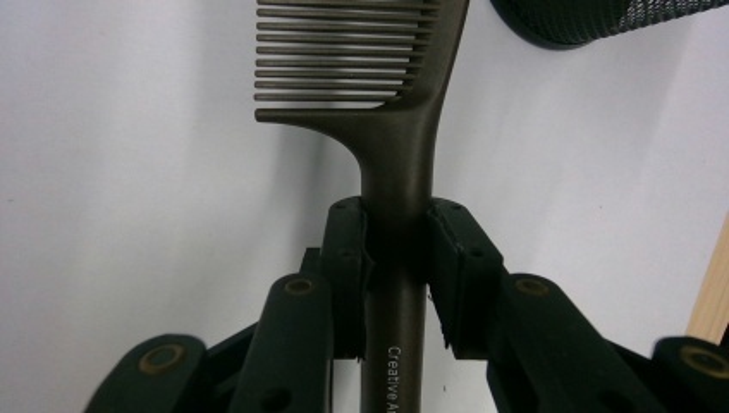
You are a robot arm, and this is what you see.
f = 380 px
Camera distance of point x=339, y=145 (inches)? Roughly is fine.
5 inches

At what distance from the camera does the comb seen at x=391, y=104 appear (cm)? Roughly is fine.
9 centimetres

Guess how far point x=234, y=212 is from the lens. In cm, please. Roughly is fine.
12 centimetres

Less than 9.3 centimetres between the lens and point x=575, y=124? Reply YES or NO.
NO

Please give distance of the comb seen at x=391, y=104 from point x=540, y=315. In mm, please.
55 millimetres

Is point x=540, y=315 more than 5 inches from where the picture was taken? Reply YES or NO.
NO

